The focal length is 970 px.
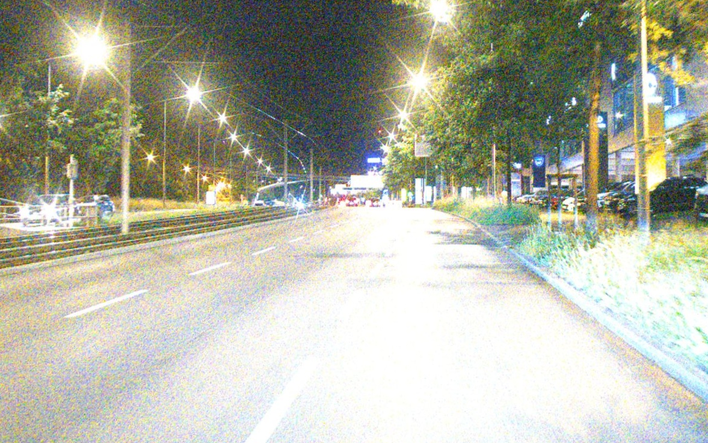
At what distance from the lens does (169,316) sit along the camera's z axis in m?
11.8

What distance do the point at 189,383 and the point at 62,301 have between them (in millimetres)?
6162

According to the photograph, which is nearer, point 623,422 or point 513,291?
point 623,422

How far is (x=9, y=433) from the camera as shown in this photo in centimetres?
637

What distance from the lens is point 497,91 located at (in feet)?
143

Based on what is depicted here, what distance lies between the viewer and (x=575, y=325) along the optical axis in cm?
1111

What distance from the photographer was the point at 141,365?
28.7 feet

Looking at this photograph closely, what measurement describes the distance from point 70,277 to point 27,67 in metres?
55.5

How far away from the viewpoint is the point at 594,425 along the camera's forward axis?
640 centimetres

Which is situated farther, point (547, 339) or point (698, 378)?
point (547, 339)

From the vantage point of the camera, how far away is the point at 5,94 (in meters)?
67.0

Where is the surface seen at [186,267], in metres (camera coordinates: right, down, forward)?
(-3.18, 0.83, 19.01)

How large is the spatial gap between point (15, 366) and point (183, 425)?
111 inches

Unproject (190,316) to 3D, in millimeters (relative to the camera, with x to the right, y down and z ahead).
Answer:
(-1938, 1076, 11882)

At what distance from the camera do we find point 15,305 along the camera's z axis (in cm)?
1296

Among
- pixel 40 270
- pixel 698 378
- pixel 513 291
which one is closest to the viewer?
pixel 698 378

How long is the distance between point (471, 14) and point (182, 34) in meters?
17.7

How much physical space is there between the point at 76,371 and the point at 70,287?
22.9 ft

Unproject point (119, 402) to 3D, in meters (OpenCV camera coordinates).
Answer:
(-1.66, 1.23, 7.18)

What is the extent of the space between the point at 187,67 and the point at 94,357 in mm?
27947

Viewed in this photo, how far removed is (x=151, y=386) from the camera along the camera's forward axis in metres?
7.75

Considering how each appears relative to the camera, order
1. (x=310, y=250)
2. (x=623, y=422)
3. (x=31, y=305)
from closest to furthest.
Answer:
(x=623, y=422)
(x=31, y=305)
(x=310, y=250)

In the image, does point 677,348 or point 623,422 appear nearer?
point 623,422
